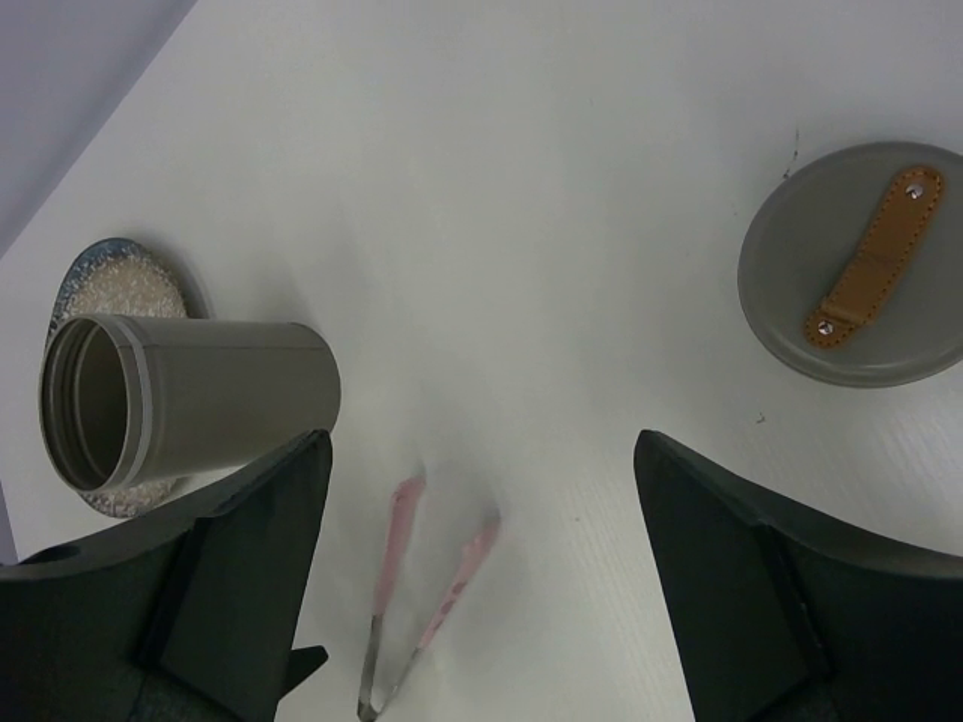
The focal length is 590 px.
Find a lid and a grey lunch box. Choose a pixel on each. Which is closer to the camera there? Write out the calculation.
Lid: pixel (853, 263), depth ≈ 24.8 cm
Grey lunch box: pixel (226, 399), depth ≈ 36.1 cm
Comparison: 24.8 < 36.1
Closer: lid
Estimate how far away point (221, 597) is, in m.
0.089
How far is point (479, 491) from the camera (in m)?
0.381
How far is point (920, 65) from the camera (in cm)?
26.0
